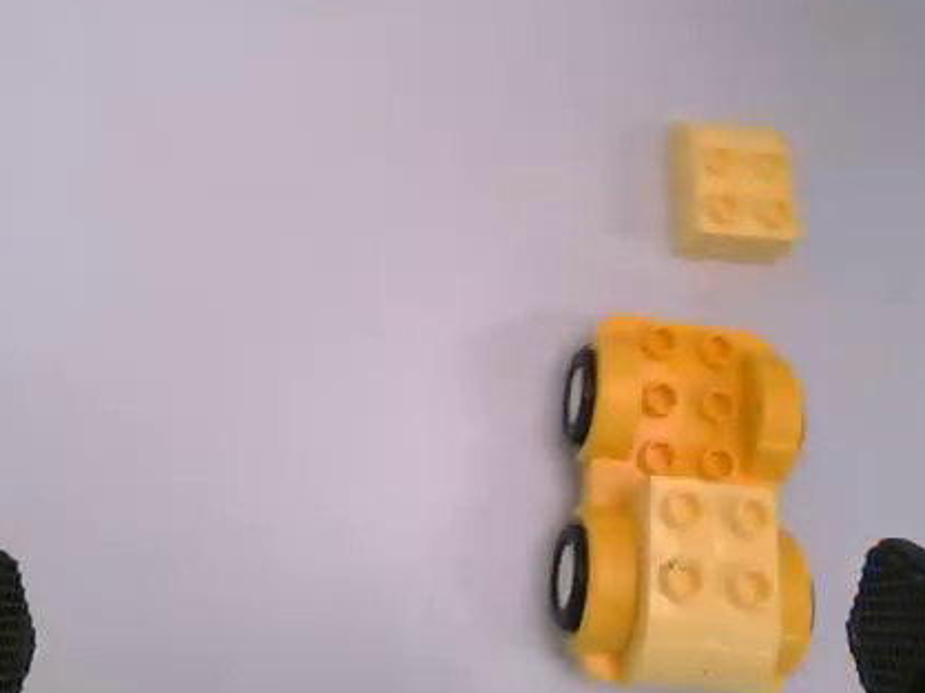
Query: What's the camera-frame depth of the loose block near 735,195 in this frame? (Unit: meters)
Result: around 0.262 m
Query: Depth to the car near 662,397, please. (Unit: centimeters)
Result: around 22.9 cm
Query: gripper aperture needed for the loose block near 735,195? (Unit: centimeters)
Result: around 3.8 cm
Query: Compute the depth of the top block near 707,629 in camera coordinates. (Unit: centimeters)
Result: around 19.3 cm
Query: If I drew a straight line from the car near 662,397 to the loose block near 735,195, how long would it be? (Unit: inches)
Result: around 2.8 in
